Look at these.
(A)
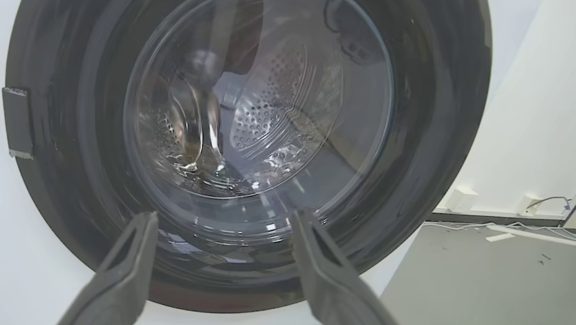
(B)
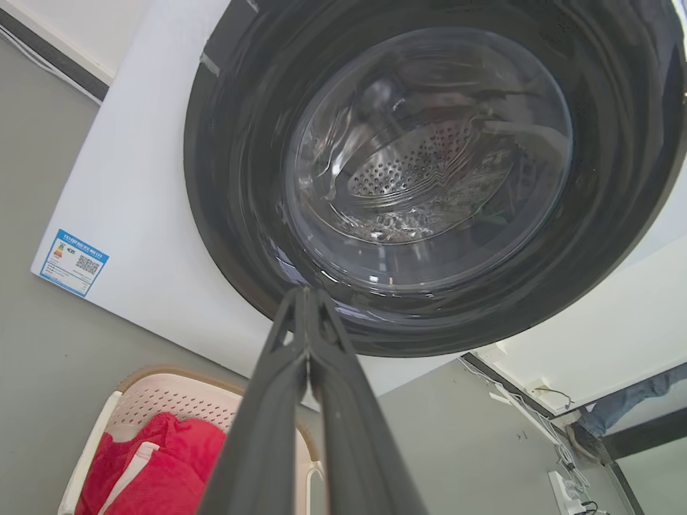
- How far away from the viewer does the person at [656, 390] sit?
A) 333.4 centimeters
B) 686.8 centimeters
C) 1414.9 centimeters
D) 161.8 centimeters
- D) 161.8 centimeters
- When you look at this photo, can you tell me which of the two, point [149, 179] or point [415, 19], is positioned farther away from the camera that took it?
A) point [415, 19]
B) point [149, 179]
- B) point [149, 179]
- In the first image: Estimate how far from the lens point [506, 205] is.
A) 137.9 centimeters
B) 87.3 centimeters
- A) 137.9 centimeters
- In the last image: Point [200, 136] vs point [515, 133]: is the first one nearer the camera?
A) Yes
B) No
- A) Yes
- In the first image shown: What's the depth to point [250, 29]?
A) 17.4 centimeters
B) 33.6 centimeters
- B) 33.6 centimeters
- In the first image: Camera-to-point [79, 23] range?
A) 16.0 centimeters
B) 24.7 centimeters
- B) 24.7 centimeters
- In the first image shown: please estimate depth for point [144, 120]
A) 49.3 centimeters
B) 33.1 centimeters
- B) 33.1 centimeters
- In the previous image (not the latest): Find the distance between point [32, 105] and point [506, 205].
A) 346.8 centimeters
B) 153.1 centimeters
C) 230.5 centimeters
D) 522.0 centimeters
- B) 153.1 centimeters
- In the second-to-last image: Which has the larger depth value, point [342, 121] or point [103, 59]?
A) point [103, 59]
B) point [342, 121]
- B) point [342, 121]
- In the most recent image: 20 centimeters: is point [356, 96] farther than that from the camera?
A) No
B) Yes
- B) Yes
